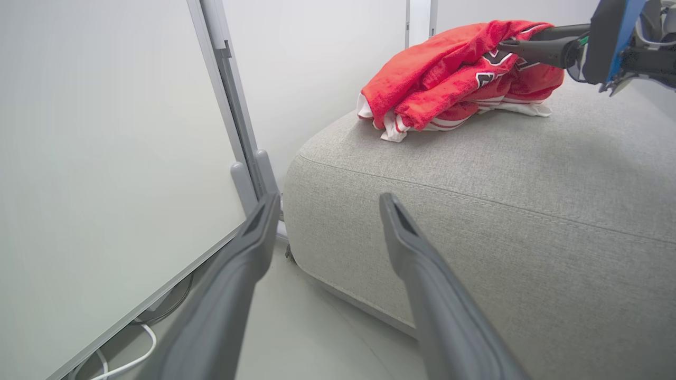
1. From where this photo was taken, how far away is the white wall panel at pixel x=106, y=132? Reply in plain English. Answer 'can't see it' if you can't see it.
Around 409 mm.
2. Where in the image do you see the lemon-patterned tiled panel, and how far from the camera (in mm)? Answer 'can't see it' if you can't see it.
can't see it
3. Checking: how far is the point at x=151, y=245 from the point at x=134, y=113? Reply in plain English.
approx 256 mm
4. Order the point at x=76, y=325 and the grey seat at pixel x=527, y=184 by distance to the camera: which is closest? Reply in plain English. Answer 'can't see it' if you can't see it.
Should be the grey seat at pixel x=527, y=184.
5. Where in the image do you see the red jersey, and how far from the camera (in mm)? Answer 'can't see it' if you can't see it.
x=438, y=79, 313 mm
